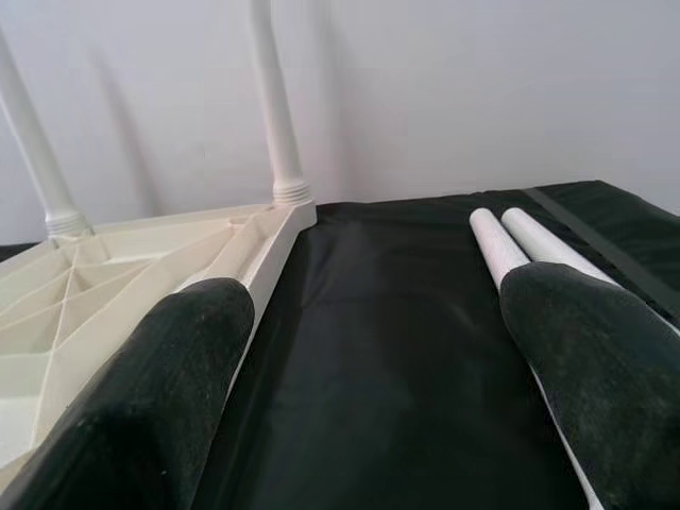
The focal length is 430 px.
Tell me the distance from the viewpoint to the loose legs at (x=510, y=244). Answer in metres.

0.33 metres.

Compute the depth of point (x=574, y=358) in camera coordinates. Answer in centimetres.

7 centimetres.

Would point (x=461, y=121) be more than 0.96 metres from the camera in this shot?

No.

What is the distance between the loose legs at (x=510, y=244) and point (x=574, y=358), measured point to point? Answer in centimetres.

28 centimetres.

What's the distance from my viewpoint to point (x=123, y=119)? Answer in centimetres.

64 centimetres.

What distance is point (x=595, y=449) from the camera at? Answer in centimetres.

7 centimetres.

